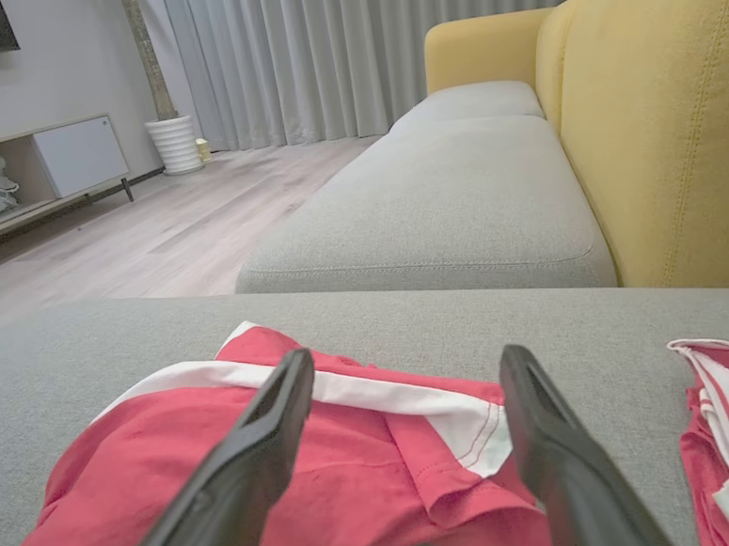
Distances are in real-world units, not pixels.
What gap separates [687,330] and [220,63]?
4305 mm

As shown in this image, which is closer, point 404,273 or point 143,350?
point 143,350

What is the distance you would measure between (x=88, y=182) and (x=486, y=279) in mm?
2693

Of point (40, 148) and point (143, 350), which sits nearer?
point (143, 350)

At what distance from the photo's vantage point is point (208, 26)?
391.6 cm

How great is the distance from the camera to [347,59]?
3769 mm

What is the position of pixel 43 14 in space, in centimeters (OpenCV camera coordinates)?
(-181.5, -146.1, 286.2)

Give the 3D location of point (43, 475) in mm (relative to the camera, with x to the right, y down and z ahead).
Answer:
(-215, 136, 309)

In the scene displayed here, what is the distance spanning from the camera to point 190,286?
1594 mm

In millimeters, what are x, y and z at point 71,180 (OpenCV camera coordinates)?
(-1524, -474, 2582)

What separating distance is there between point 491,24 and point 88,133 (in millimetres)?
2263

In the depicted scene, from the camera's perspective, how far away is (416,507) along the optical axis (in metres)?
0.20

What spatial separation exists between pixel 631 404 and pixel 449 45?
2810 millimetres

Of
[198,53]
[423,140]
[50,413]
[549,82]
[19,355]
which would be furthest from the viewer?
[198,53]

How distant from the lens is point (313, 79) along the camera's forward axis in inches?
153.67

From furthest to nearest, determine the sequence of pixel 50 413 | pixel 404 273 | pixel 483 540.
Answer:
pixel 404 273
pixel 50 413
pixel 483 540

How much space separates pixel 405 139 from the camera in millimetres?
1330

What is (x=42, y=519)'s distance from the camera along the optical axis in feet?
0.78

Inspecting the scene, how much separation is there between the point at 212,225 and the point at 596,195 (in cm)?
183.9

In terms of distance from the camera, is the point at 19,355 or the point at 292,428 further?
the point at 19,355

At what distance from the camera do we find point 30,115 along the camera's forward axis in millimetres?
2750

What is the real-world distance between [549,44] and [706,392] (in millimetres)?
1799

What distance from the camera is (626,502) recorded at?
0.204 ft
